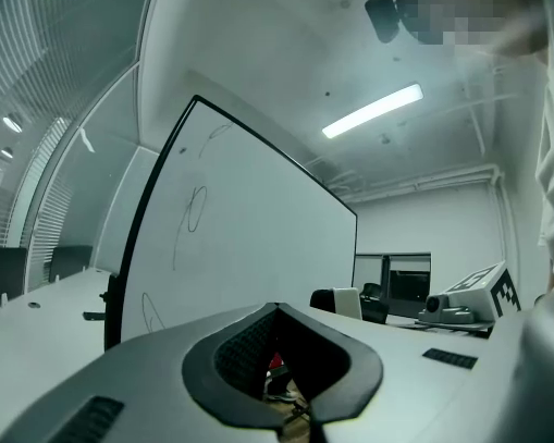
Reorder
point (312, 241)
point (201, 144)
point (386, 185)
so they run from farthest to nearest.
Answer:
point (386, 185), point (312, 241), point (201, 144)

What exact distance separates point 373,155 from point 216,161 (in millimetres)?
2792

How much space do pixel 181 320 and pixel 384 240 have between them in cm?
322.8

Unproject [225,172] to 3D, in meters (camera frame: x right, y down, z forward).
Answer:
(-0.160, -0.154, 0.490)

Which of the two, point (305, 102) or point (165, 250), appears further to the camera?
point (305, 102)

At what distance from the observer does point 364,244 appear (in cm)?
297.3

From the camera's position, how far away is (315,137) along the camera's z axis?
2.821m

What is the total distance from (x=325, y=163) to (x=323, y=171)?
23.1 cm

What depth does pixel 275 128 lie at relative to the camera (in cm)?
273.3

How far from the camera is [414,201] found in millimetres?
2391

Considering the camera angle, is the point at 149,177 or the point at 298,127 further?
the point at 298,127

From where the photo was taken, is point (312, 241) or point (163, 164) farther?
point (312, 241)

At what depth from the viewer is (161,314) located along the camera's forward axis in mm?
325

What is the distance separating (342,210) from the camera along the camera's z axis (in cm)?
99.8

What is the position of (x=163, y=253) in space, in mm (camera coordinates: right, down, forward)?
(-277, 78, 353)

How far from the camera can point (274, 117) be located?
2568 millimetres

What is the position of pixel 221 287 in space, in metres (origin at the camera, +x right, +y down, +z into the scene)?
(-0.161, 0.193, 0.444)

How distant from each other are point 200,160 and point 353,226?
3.360 feet

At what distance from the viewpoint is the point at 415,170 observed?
2.320 metres

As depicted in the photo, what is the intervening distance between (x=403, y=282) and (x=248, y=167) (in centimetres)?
311.6

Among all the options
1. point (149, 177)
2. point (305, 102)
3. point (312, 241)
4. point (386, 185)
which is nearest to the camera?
point (149, 177)

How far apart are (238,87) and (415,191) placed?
10.738ft

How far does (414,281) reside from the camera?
217.9 cm
